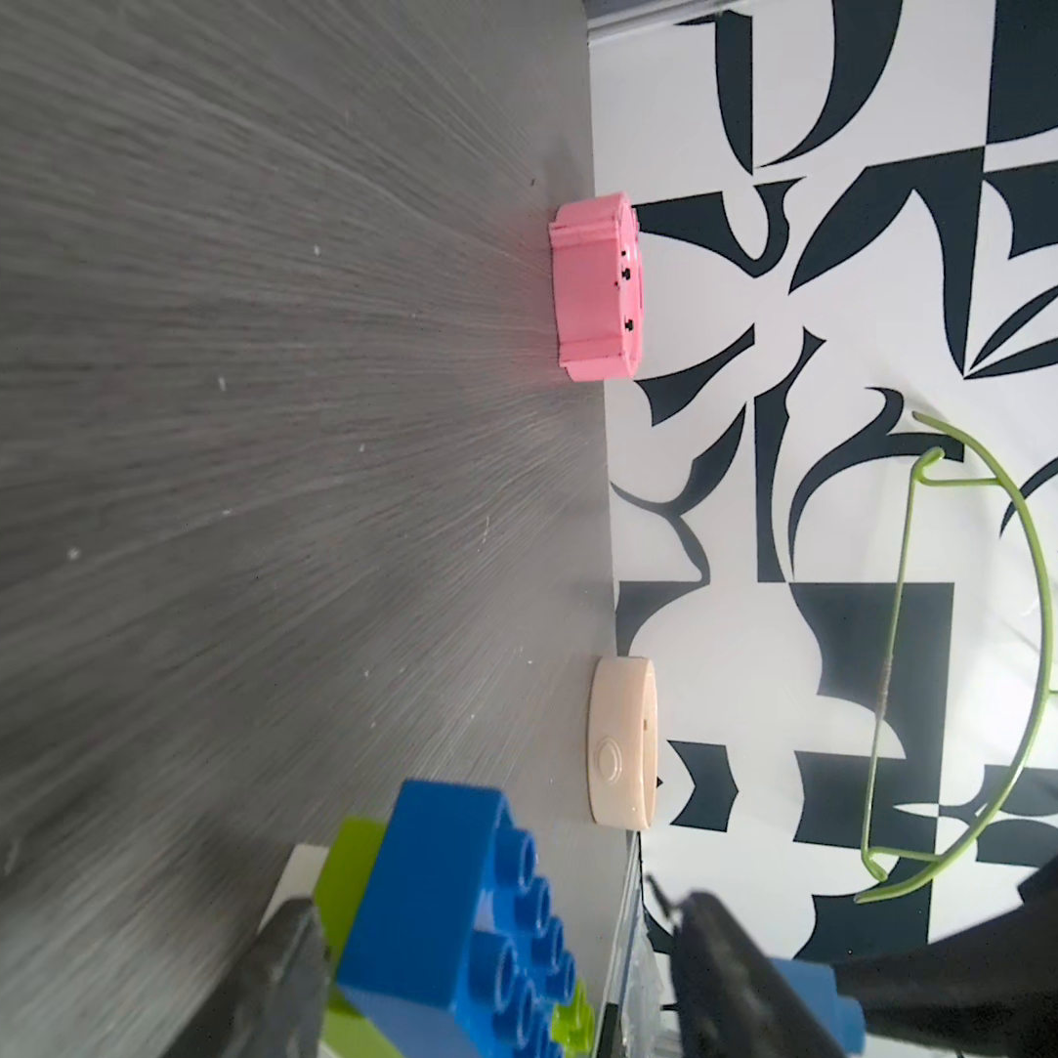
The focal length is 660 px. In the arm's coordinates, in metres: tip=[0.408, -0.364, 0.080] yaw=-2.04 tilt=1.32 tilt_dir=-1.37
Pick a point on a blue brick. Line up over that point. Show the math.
Blue brick: at (453, 966)
Where the gripper would land: (169, 896)
Gap right in the image ≈ -0.010 m (as if seen from straight overhead; perspective puts the point's pixel right of the landing spot)
Gap up in the image ≈ -0.001 m
Image right, in the arm's axes = (cos(yaw), sin(yaw)) = (cos(-2.04), sin(-2.04)) = (-0.452, -0.892)
Image up, in the arm's axes = (-sin(yaw), cos(yaw)) = (0.892, -0.452)
Move = gap right × image right + gap up × image up = -0.010 × (-0.452, -0.892) + (-0.001) × (0.892, -0.452) = (0.004, 0.009) m
Goal = tip + move = (0.408, -0.364) + (0.004, 0.009) = (0.412, -0.355) m
Distance to move = √(0.004² + 0.009²) = 0.010 m
Already lined up (within 0.02 m)? 0.010 < 0.02, so yes
